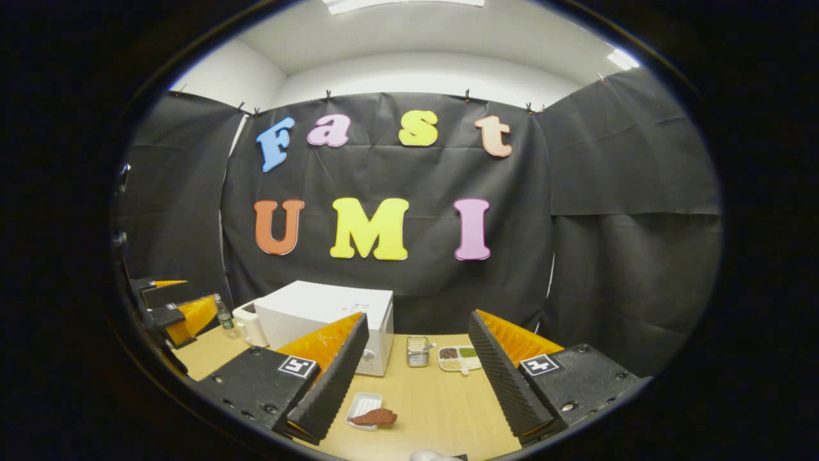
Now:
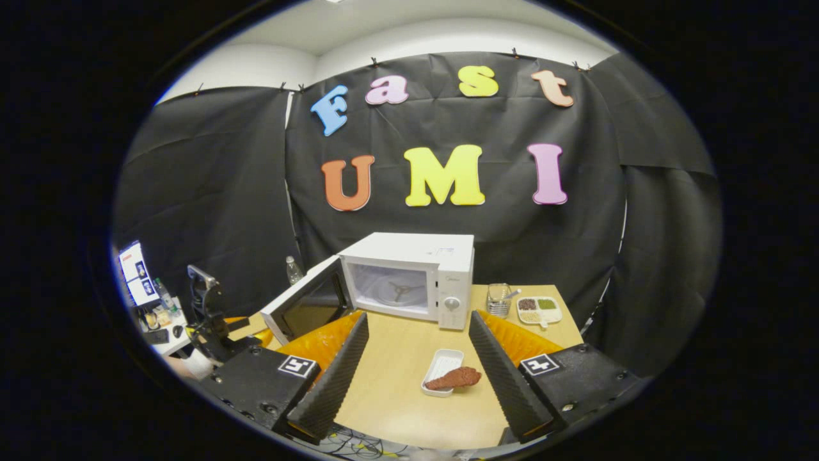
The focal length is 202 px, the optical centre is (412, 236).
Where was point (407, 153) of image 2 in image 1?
[335, 203]
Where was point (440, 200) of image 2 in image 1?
[363, 253]
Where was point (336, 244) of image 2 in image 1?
[263, 285]
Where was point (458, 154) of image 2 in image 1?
[385, 208]
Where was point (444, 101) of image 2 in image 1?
[381, 149]
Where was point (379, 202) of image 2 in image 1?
[305, 249]
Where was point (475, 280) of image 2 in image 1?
[394, 332]
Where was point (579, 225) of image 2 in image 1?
[503, 277]
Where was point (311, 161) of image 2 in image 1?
[246, 196]
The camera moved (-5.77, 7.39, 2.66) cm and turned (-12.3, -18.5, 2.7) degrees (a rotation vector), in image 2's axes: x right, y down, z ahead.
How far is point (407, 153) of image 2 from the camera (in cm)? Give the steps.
Same point in image 1: (335, 203)
Lens distortion: too large to triangulate
Depth by eye ≈ 87.8 cm
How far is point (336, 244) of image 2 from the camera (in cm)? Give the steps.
Same point in image 1: (263, 285)
Lens distortion: too large to triangulate
Depth by eye ≈ 108.4 cm
